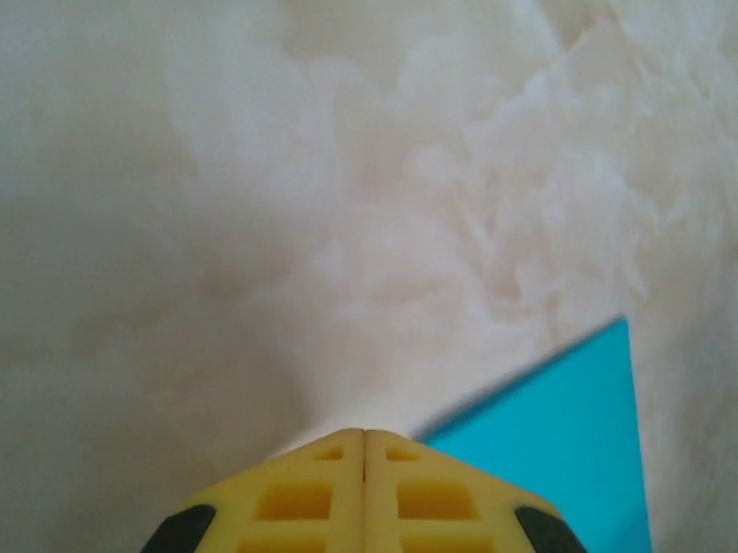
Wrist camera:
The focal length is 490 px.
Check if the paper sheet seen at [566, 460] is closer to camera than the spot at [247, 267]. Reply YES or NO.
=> NO
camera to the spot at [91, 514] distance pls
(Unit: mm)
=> 81mm
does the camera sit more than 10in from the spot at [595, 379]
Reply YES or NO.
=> NO
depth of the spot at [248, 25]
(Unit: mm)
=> 92mm
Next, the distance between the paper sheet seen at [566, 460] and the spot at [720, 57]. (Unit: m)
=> 0.173m
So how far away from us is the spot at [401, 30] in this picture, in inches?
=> 4.4in
